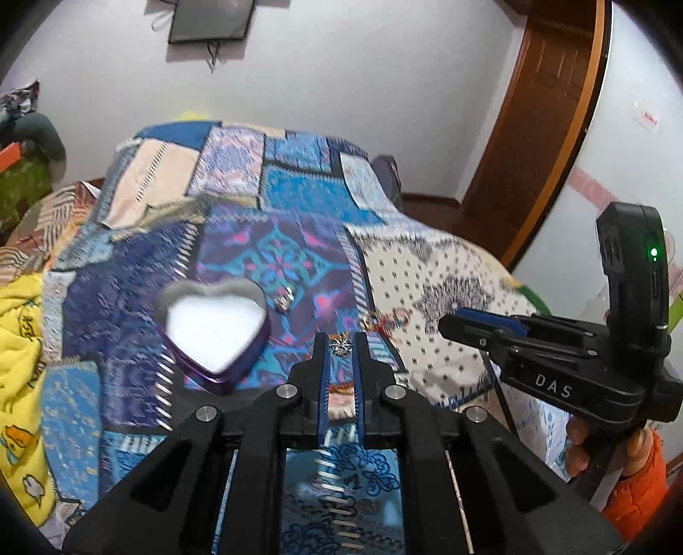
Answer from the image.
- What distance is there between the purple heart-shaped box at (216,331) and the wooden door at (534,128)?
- about 2141 mm
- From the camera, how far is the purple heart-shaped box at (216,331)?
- about 189 mm
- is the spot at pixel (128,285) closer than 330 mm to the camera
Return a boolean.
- true
